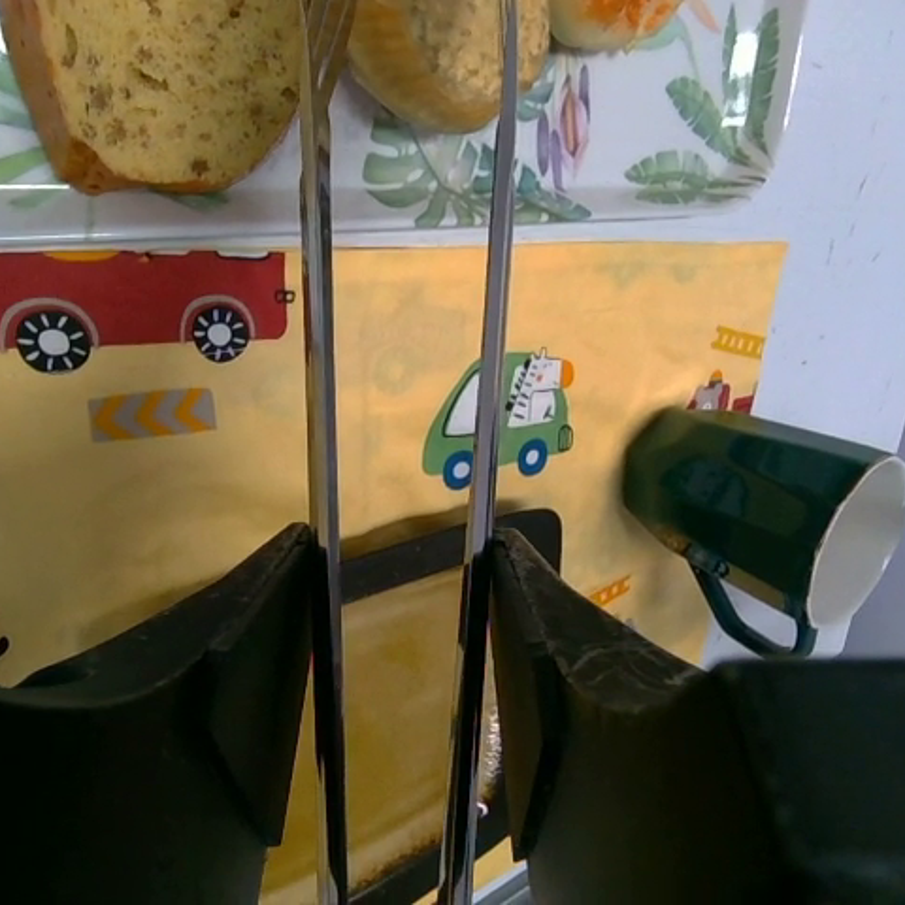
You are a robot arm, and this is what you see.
(1) Should a centred tool travel towards or away from the right side of the frame to grab the green mug?
Solution: Towards.
(2) If the green mug is the target, is a leftward correction in the camera view the wrong move?
Solution: Yes.
